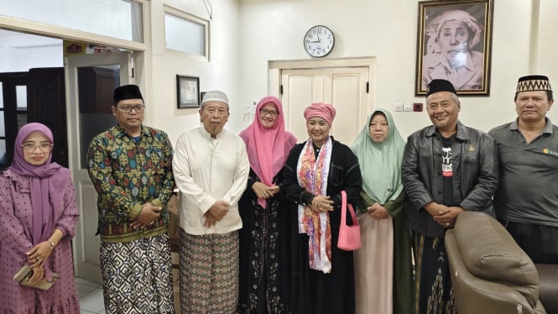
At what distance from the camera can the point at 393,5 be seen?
4426 millimetres

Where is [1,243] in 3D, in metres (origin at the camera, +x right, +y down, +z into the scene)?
(-1.27, 0.39, 1.93)

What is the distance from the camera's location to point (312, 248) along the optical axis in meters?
2.42

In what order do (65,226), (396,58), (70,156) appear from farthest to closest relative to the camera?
(396,58) → (70,156) → (65,226)

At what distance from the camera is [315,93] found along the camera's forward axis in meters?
4.93

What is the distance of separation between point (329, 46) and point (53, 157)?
299 centimetres

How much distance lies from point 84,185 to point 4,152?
102 centimetres

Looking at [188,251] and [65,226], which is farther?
[188,251]

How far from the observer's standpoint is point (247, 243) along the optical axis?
8.63ft

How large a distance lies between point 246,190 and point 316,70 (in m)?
2.69

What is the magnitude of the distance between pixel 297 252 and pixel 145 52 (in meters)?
2.15

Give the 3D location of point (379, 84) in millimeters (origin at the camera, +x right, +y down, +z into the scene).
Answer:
(1082, -780, 4547)

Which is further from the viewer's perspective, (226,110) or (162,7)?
(162,7)

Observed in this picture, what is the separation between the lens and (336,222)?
2418 millimetres

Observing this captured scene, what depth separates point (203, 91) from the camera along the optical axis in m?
4.41

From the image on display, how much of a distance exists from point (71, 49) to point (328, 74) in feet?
8.72

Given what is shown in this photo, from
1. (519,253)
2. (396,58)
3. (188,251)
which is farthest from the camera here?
(396,58)

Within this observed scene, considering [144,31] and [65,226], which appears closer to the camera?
[65,226]

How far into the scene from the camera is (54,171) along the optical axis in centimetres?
207

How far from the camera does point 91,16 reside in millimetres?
3082

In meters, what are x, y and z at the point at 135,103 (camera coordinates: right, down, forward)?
(-0.76, -0.28, 2.23)

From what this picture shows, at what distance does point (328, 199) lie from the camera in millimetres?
2369

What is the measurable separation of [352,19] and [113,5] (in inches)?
97.9
